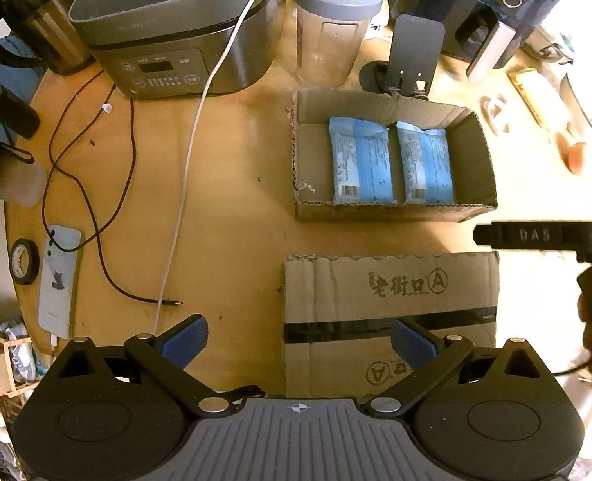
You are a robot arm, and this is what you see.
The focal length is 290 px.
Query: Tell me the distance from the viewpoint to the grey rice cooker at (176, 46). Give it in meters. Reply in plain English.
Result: The grey rice cooker at (176, 46) appears at a camera distance of 0.218 m.
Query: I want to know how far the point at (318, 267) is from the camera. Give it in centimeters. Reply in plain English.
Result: Looking through the camera, the point at (318, 267) is about 24.4 cm away.
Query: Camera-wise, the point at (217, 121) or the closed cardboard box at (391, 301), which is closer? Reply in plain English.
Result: Of the closed cardboard box at (391, 301) and the point at (217, 121), the one nearer the lens is the closed cardboard box at (391, 301).
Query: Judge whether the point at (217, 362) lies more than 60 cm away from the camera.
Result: no
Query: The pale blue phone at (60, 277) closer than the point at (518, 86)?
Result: yes
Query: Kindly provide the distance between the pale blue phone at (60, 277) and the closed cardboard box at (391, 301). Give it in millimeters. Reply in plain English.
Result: In the real scene, the pale blue phone at (60, 277) and the closed cardboard box at (391, 301) are separated by 416 mm, point to point.
